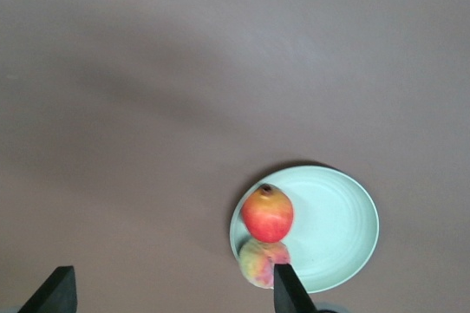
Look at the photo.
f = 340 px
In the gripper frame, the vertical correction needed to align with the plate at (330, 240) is 5.1 inches down.
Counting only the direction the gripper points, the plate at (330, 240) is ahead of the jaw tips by 13.9 inches.
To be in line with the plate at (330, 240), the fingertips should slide 8.9 inches to the right.
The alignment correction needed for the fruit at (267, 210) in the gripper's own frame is 4.4 inches to the right and 2.4 inches down.
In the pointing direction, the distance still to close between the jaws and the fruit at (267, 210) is 11.6 inches.
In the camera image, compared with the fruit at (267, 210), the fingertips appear lower.
